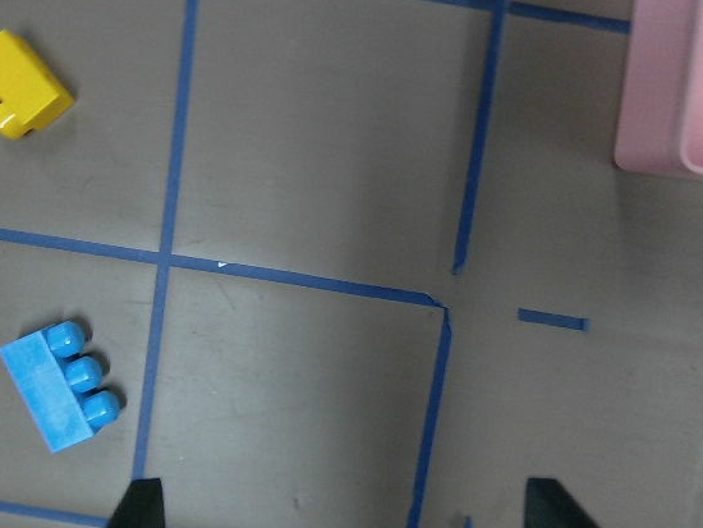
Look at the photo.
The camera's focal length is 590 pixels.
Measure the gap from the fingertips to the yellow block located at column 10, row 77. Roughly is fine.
0.41 meters
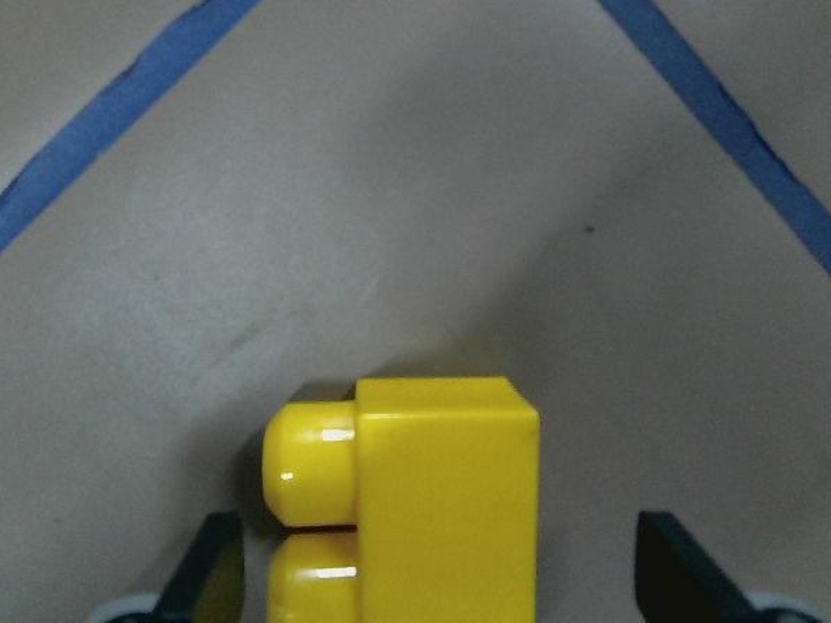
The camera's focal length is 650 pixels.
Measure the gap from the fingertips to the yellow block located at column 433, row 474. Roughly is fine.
0.04 meters
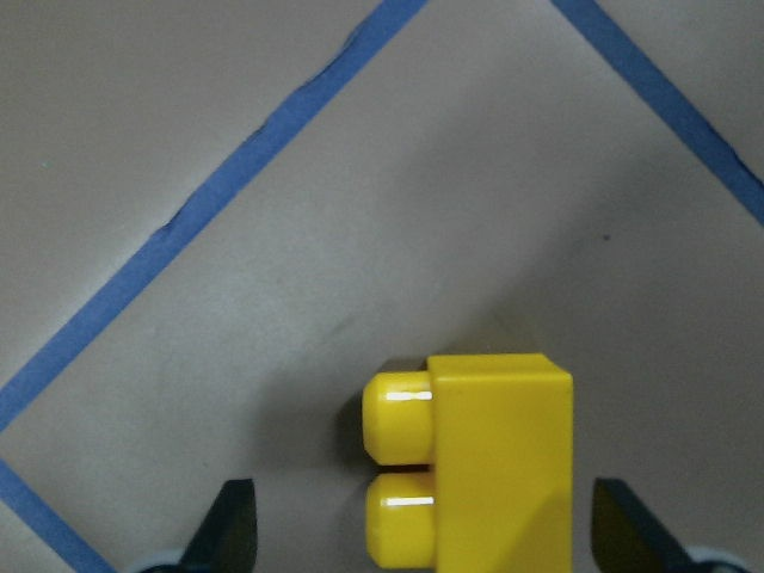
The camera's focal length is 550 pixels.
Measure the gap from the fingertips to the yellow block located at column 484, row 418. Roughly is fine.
0.03 meters
